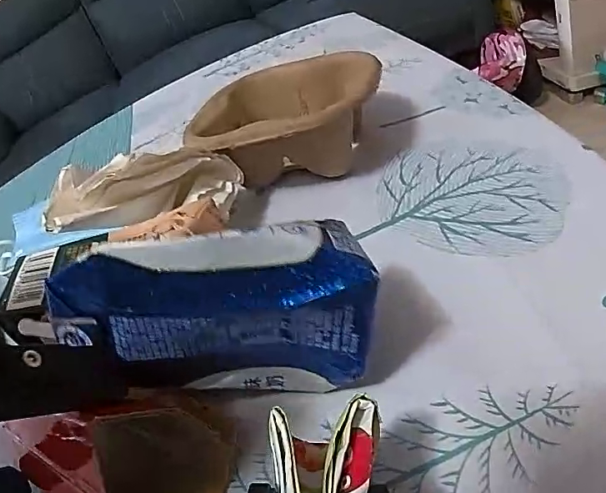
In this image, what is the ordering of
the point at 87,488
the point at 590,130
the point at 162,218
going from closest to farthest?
the point at 87,488, the point at 162,218, the point at 590,130

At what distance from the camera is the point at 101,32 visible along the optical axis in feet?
6.71

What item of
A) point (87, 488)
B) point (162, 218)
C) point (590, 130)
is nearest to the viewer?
point (87, 488)

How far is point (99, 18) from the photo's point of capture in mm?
2020

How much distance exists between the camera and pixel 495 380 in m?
0.18

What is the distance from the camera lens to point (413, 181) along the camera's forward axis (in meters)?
0.28

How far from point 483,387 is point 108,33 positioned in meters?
2.33

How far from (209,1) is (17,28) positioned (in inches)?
34.30

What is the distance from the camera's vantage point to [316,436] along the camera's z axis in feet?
0.59

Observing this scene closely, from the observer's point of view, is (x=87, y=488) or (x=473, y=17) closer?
(x=87, y=488)

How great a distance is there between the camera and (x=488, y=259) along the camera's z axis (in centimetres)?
22.2

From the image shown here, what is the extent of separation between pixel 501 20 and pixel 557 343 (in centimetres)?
216.7

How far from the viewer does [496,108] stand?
0.32 metres

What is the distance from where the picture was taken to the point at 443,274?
0.22 meters

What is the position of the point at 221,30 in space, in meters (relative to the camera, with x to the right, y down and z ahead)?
(-0.333, -0.919, 1.994)

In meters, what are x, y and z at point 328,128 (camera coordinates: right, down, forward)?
(0.014, -0.065, 0.276)

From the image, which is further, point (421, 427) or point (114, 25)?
point (114, 25)

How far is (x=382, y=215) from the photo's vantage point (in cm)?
26.5

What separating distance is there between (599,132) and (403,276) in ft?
5.44

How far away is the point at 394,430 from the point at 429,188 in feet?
0.47

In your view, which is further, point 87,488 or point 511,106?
point 511,106

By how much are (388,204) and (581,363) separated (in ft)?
0.44

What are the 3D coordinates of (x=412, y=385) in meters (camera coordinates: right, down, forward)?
(0.042, 0.052, 0.185)
